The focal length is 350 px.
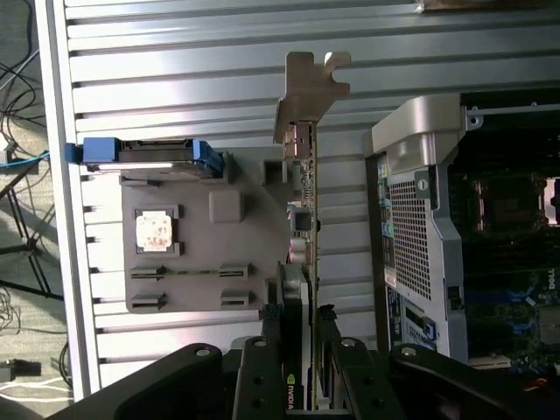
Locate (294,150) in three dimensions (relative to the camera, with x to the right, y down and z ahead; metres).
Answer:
(0.007, -0.028, 0.152)

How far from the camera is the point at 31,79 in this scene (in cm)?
129.6

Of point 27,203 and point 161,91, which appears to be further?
point 27,203

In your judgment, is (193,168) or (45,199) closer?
(193,168)

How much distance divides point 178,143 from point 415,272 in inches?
10.04

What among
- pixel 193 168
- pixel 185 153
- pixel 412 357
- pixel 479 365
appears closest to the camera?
pixel 412 357

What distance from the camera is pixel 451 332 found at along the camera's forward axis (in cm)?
28.2

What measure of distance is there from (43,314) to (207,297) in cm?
118.7

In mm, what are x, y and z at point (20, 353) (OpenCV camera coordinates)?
(-980, 530, 1291)

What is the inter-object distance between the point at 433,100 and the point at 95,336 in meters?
0.478

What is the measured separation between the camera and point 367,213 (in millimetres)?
447

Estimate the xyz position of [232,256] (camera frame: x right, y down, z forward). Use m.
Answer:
(-0.060, 0.054, 0.442)

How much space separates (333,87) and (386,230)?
0.317 meters

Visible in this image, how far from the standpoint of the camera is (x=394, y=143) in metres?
0.335

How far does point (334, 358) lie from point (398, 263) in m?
0.307

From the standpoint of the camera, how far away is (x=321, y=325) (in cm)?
13.5

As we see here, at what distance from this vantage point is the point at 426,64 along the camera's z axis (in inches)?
17.52

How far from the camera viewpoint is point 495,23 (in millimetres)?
446

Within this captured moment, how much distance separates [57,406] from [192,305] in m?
1.280

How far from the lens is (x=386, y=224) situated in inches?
16.37

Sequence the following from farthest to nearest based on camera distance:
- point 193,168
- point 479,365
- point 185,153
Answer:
point 479,365, point 193,168, point 185,153

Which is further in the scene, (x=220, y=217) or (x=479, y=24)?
(x=479, y=24)

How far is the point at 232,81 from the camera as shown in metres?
0.442
